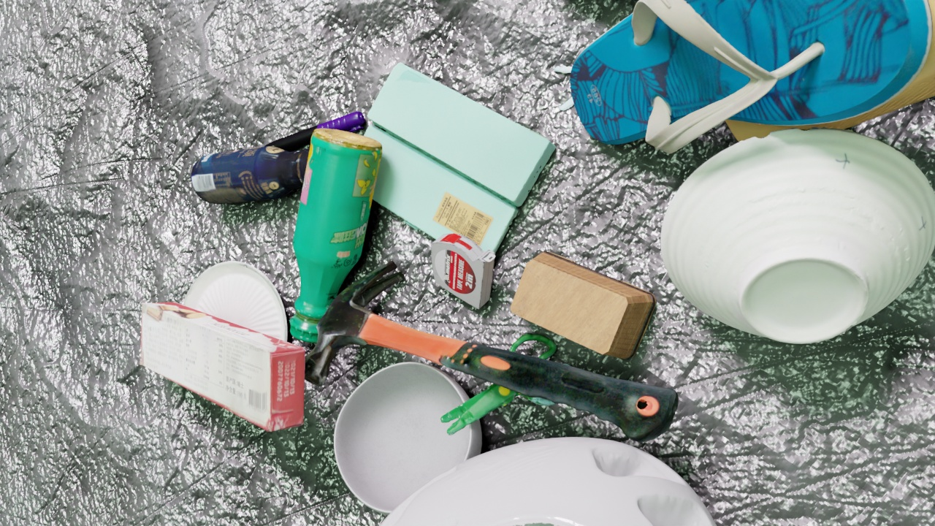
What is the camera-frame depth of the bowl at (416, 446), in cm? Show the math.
Edge pixels: (340, 474), (464, 391)
True size parallel to the image plane: about 13.8 cm
Size in the image = sqrt((464 - 340)^2 + (474 - 391)^2) = 149 px
Focal length: about 670 px
Depth = focal length * true size / size in the image = 670 * 13.8 / 149 = 62.1 cm
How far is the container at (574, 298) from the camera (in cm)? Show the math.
Edge pixels: (520, 278), (645, 329)
True size parallel to the image plane: about 11.4 cm
Size in the image = sqrt((645 - 520)^2 + (329 - 278)^2) = 135 px
Depth = focal length * true size / size in the image = 670 * 11.4 / 135 = 56.6 cm
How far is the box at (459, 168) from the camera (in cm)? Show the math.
Edge pixels: (367, 116), (526, 199)
True size parallel to the image plane: about 17.2 cm
Size in the image = sqrt((526 - 367)^2 + (199 - 116)^2) = 179 px
Depth = focal length * true size / size in the image = 670 * 17.2 / 179 = 64.4 cm
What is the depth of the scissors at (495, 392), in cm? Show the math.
Edge pixels: (546, 336), (449, 434)
True size parallel to the image plane: about 12.0 cm
Size in the image = sqrt((546 - 449)^2 + (434 - 336)^2) = 138 px
Depth = focal length * true size / size in the image = 670 * 12.0 / 138 = 58.3 cm
